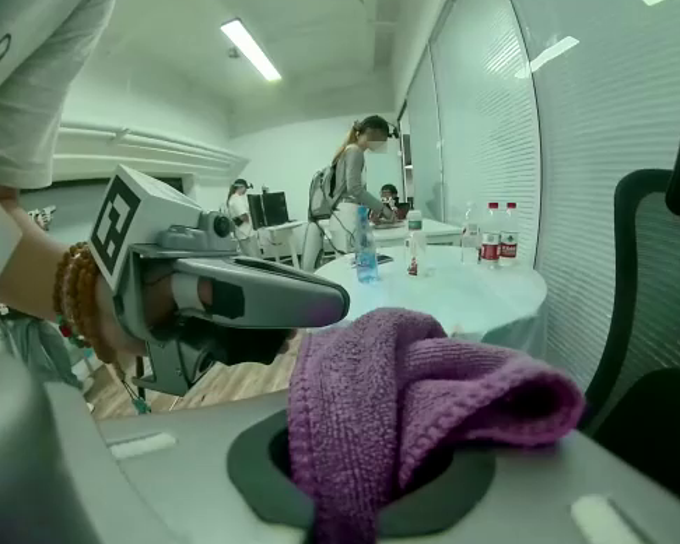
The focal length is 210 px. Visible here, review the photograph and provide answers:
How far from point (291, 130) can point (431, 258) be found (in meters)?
4.08

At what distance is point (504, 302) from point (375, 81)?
14.971 feet

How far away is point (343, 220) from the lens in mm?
1479

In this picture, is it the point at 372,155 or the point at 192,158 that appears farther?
the point at 372,155

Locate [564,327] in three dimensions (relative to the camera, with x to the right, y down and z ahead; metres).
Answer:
(0.807, 0.209, 0.501)

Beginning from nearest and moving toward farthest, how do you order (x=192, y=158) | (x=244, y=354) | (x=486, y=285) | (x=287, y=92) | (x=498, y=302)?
(x=244, y=354), (x=498, y=302), (x=486, y=285), (x=192, y=158), (x=287, y=92)

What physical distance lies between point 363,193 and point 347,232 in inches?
11.85

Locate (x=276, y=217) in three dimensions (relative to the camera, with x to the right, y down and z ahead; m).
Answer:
(-1.033, -0.872, 3.339)

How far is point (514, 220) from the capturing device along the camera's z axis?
1.907ft

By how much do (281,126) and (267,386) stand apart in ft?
14.16

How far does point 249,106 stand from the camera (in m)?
3.54

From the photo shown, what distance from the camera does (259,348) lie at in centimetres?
16.9

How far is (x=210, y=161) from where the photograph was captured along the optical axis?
341.4 centimetres

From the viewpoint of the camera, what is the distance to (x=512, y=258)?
608 millimetres

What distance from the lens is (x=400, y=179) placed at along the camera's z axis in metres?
3.71

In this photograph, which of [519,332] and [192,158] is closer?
[519,332]

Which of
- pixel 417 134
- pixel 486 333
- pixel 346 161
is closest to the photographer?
pixel 486 333

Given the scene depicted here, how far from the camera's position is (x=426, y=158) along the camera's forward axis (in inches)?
80.49

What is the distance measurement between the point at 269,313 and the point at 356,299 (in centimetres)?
44.6

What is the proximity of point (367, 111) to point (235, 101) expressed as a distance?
272.7cm

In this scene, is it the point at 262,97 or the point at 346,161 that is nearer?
the point at 346,161

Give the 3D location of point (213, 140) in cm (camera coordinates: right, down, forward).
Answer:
(-241.8, -241.2, 334.6)

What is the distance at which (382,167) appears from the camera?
12.035 ft
